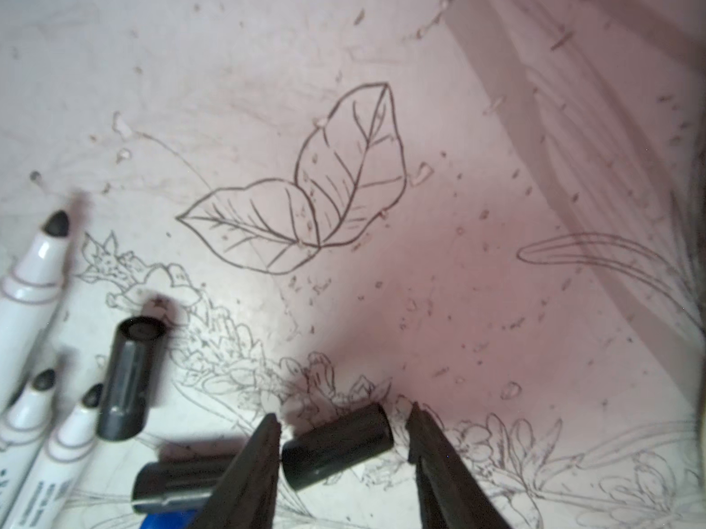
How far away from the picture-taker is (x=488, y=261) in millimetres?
87

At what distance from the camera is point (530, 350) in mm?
95

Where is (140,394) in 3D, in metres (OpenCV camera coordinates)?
(-0.063, 0.036, 0.089)

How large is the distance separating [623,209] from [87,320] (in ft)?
0.522

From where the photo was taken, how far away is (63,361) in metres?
0.098

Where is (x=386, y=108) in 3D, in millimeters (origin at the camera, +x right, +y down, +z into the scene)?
(8, -37, 77)

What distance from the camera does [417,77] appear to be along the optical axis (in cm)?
7.5

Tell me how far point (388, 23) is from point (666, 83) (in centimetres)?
6.9

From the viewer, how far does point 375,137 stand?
0.079 meters

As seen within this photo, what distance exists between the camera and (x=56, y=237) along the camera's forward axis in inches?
3.05

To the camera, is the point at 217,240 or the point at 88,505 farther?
the point at 88,505

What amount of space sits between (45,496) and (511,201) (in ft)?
0.549

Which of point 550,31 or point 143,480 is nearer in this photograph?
point 550,31

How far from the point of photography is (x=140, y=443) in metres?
0.107

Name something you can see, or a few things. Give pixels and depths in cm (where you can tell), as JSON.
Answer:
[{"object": "blue cap", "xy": [164, 524]}, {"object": "worktop", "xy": [482, 228], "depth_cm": 8.5}, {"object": "black cap", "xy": [336, 446], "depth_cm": 9.6}]

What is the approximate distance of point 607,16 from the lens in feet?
0.234

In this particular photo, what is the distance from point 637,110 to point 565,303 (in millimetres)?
49

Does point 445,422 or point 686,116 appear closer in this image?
point 686,116
